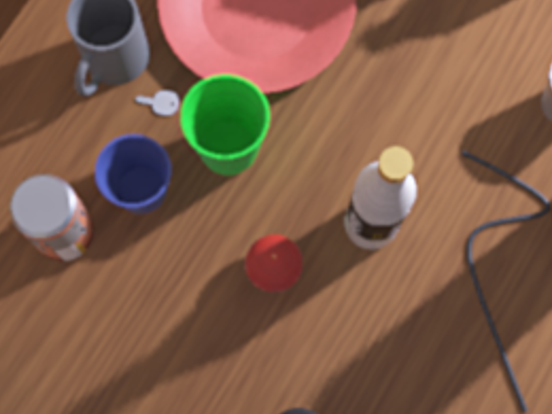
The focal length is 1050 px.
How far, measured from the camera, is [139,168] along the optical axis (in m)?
1.177

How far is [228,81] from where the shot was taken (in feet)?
3.617

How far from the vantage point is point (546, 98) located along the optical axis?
3.823 feet

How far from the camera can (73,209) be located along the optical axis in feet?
3.433

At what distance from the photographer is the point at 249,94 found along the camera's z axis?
1.111 meters

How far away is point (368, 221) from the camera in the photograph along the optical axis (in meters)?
1.051

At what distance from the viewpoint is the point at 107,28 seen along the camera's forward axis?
1.219m
